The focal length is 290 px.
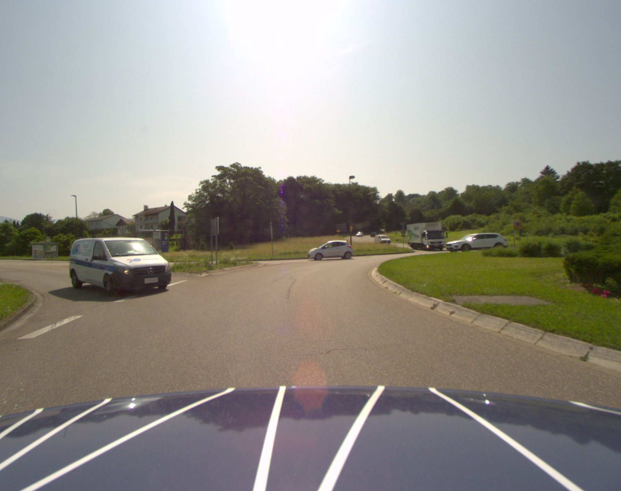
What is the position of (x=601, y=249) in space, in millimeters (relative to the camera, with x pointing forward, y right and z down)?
(8241, 7375, 92)

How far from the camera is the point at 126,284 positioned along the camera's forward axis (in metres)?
8.14

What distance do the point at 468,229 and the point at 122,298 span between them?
8783cm

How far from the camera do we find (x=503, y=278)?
9.29 metres

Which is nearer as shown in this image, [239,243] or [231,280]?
[231,280]

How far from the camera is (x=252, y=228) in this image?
69.4 metres

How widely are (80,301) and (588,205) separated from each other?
105793mm

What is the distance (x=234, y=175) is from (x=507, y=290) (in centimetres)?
7244

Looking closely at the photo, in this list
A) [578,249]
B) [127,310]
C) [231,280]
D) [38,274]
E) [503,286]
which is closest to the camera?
[127,310]

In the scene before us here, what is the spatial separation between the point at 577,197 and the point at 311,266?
9553 cm

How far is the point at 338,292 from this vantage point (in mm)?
8829

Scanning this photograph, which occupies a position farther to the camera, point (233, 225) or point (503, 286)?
point (233, 225)

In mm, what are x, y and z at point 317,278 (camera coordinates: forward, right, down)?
(12104, 234, 1333)

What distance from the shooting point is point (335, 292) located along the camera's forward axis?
886 centimetres

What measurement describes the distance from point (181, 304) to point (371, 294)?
5347mm

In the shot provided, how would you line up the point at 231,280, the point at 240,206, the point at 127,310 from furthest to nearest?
the point at 240,206 > the point at 231,280 > the point at 127,310

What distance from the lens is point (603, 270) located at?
6.55 metres

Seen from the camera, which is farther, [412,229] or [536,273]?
[412,229]

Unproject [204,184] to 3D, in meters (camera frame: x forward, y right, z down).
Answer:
(67.55, -25.89, -14.73)

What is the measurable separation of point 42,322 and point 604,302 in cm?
1196

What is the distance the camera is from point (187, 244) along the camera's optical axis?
53.6 metres

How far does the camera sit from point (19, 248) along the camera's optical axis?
5063 centimetres

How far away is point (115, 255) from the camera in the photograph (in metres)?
9.34
